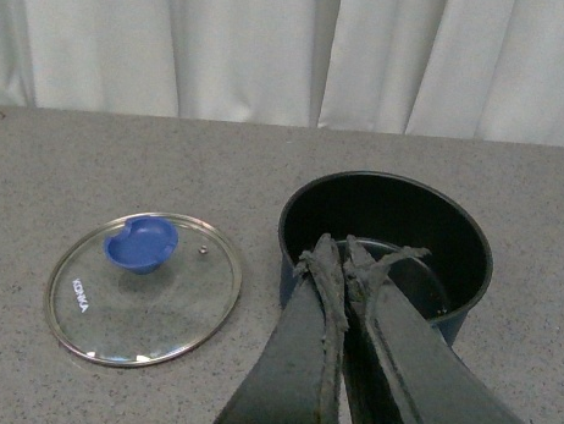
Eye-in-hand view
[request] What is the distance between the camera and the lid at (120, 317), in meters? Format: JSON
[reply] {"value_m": 0.411}
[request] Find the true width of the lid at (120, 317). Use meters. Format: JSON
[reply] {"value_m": 0.169}
